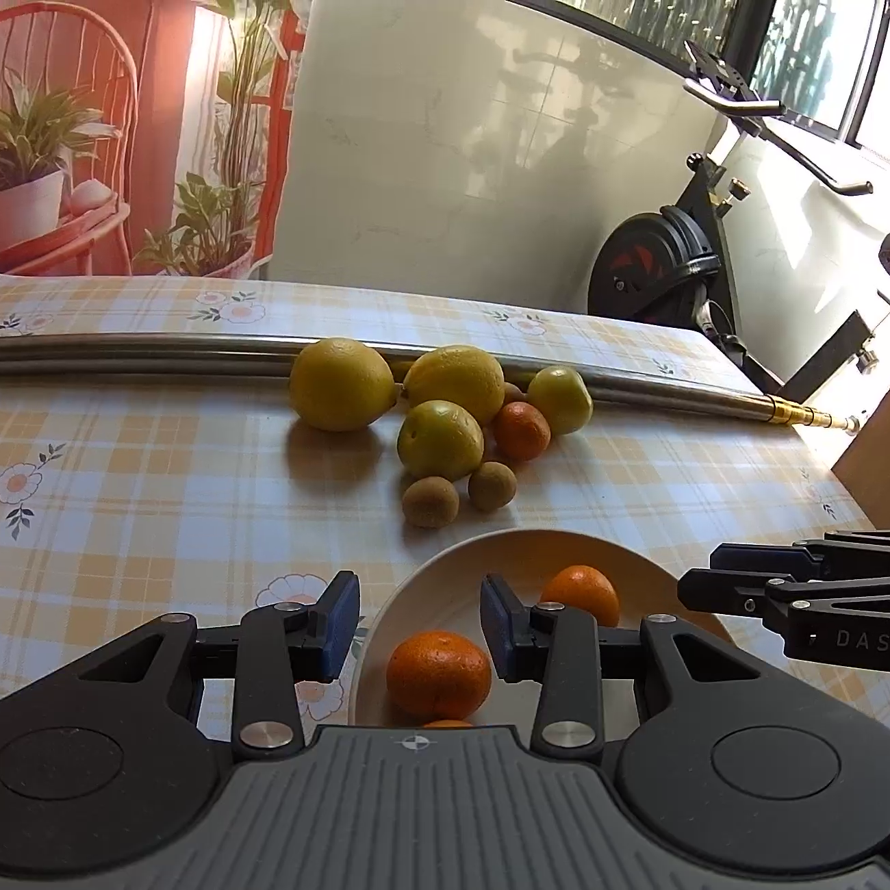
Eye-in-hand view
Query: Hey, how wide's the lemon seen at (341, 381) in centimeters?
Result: Close to 6.0 cm.
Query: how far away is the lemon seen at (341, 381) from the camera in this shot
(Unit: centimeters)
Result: About 27.5 cm from the camera.
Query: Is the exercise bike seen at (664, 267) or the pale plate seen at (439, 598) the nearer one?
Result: The pale plate is nearer the lens.
